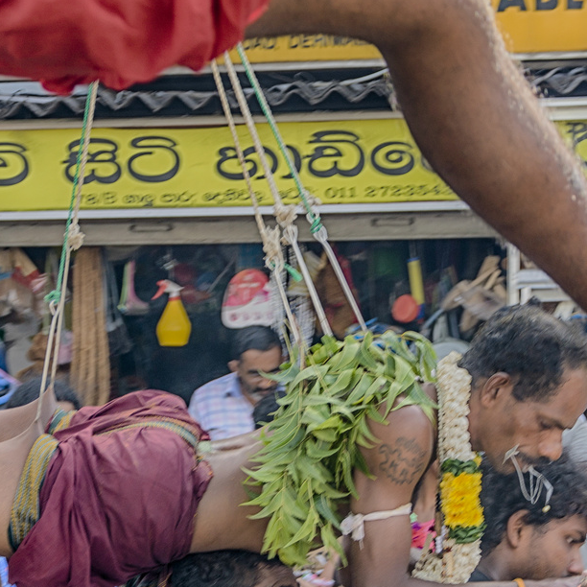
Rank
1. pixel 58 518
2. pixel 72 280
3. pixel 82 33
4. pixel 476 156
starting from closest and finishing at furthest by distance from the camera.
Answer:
pixel 82 33 → pixel 476 156 → pixel 58 518 → pixel 72 280

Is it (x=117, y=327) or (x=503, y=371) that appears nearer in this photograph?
(x=503, y=371)

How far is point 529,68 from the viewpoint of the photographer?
6.85 m

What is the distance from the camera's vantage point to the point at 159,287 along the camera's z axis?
6879 millimetres

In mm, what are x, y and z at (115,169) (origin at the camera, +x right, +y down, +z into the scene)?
(-972, -678, 6704)

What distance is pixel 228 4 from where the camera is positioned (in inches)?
59.7

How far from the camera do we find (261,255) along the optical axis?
22.8 ft

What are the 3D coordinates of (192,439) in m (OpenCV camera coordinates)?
(-0.23, 0.34, 2.84)

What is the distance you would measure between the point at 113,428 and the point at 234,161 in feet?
13.2

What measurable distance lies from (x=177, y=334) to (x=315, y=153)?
4.06ft

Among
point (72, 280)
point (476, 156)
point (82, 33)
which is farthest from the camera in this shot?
point (72, 280)

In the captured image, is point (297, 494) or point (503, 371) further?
point (503, 371)

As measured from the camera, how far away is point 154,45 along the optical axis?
4.99 feet

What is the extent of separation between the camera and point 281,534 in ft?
8.38

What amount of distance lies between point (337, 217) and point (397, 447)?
4.00 m

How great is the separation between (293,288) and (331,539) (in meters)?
4.02

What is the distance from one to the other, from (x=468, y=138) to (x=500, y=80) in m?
0.10

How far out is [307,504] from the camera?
2.60 m

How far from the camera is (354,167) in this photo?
669 centimetres

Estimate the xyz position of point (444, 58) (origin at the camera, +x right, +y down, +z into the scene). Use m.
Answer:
(0.23, -0.35, 1.86)

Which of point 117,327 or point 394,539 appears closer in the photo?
point 394,539

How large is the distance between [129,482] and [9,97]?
4477 mm

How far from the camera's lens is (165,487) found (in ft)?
8.62
